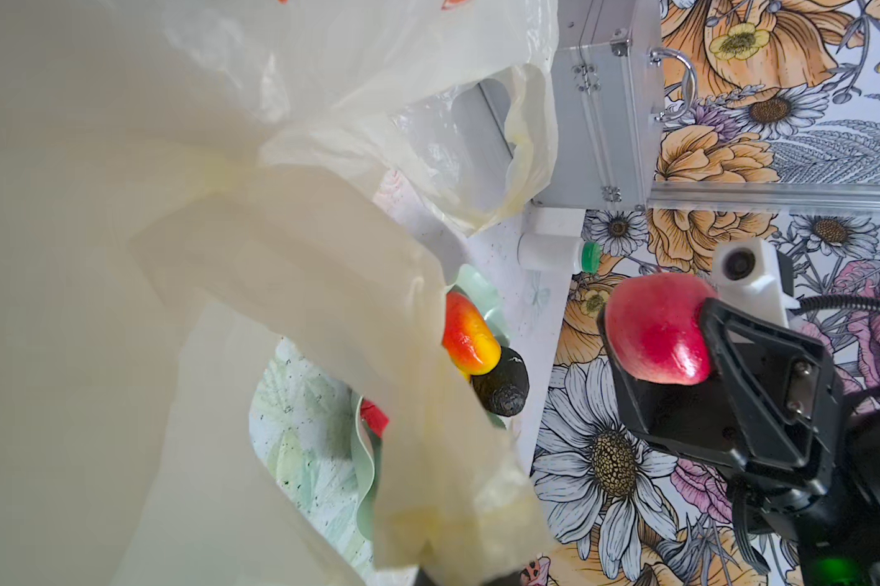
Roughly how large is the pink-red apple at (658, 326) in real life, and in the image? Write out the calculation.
Real size: about 5.3 cm
Edge pixels: (654, 382), (662, 273)
Size in the image = sqrt((662 - 654)^2 + (382 - 273)^2) = 109 px
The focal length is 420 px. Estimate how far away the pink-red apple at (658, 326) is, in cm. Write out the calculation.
Depth = focal length * real size / size in the image = 420 * 5.3 / 109 = 20.4 cm
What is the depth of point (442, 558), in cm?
7.0
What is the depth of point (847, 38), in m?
0.516
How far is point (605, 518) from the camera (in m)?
0.751
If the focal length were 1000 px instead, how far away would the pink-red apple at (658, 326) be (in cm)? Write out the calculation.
Depth = focal length * real size / size in the image = 1000 * 5.3 / 109 = 48.6 cm
